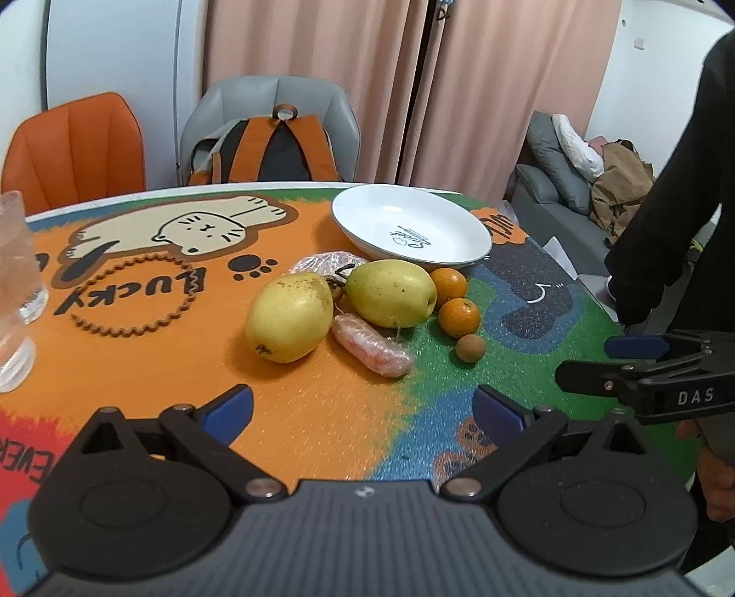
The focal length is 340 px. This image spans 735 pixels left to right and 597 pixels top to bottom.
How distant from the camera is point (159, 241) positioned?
366mm

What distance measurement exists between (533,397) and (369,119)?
1.592m

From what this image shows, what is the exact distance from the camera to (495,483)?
0.060 metres

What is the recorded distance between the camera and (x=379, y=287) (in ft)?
0.931

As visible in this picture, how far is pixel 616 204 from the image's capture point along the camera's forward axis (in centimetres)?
159.8

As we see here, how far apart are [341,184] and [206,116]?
0.483 m

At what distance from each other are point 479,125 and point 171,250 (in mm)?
1836

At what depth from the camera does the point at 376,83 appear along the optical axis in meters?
1.382

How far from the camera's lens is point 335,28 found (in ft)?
3.725

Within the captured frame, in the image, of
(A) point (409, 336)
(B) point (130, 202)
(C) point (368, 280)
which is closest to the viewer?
(C) point (368, 280)

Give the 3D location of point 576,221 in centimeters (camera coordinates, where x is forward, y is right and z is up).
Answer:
(168.4, 124.6, 49.7)

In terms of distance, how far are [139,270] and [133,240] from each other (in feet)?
0.242

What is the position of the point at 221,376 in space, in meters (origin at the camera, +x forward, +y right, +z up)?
(0.246, -0.111, -0.055)

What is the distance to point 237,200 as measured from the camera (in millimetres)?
471

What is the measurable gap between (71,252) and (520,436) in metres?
0.503

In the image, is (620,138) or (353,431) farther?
(620,138)

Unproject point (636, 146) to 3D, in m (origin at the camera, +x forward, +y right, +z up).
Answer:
(1.702, 2.003, 1.178)

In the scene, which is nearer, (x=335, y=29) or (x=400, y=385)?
(x=400, y=385)

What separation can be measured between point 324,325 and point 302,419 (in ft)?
0.236

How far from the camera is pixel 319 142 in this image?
75.3cm

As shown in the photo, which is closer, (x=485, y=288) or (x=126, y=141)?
(x=485, y=288)

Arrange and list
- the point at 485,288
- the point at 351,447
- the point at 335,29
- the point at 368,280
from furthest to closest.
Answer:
the point at 335,29
the point at 485,288
the point at 368,280
the point at 351,447

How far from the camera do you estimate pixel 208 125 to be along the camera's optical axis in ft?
2.382
